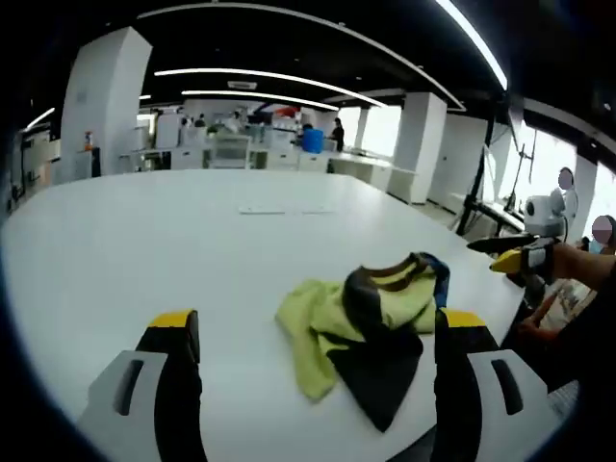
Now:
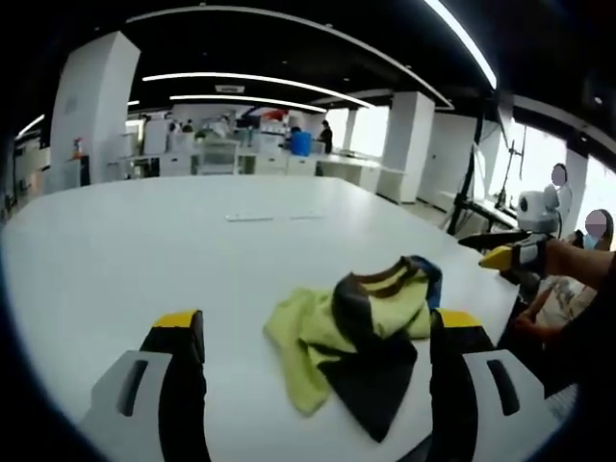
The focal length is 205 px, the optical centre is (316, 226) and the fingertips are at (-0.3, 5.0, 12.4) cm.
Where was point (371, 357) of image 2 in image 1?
[378, 347]
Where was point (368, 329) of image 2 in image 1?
[376, 320]
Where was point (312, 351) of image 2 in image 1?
[322, 340]
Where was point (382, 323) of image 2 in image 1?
[391, 315]
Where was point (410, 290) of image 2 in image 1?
[418, 285]
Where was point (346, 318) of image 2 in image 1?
[355, 310]
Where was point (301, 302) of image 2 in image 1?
[312, 292]
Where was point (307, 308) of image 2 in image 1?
[318, 298]
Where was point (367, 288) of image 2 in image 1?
[376, 281]
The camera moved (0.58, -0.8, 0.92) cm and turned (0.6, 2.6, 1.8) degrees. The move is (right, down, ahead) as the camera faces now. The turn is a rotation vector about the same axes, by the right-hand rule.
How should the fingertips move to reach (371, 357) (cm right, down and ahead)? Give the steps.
Match in image 1: (378, 347)
Lens distortion: too large to triangulate
Depth by eye ≈ 19.7 cm
Right of the camera ≈ 6.4 cm
Down from the camera ≈ 15.2 cm
From the fingertips = (right, down, depth) − fingertips = (6.4, 15.2, 19.7) − (-0.3, 5.0, 12.4) = (6.7, 10.2, 7.3) cm
If I closed now, would that point be between the fingertips? no
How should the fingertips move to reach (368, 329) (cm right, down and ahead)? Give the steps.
Match in image 1: (376, 320)
Lens distortion: too large to triangulate
Depth by eye ≈ 20.7 cm
Right of the camera ≈ 5.9 cm
Down from the camera ≈ 11.7 cm
From the fingertips = (right, down, depth) − fingertips = (5.9, 11.7, 20.7) − (-0.3, 5.0, 12.4) = (6.2, 6.7, 8.3) cm
If I closed now, would that point be between the fingertips? no
